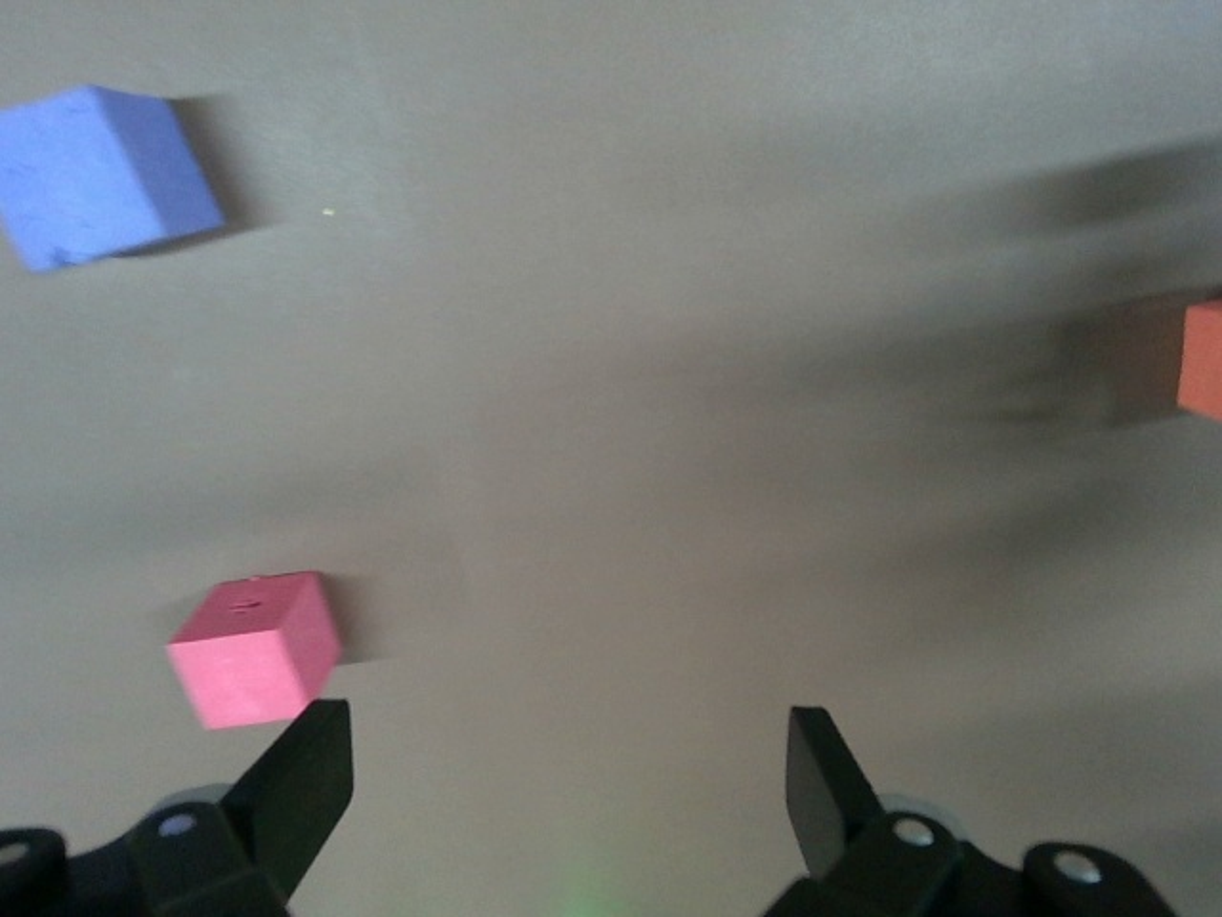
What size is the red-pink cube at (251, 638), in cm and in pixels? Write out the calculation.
Physical span ≈ 8.5 cm
Endpoints: (236, 581), (273, 721)
Apparent span = √((273 - 236)² + (721 - 581)²) = 145 px
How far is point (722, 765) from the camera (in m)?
0.517
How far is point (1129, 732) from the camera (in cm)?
52.5
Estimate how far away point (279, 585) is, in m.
0.432
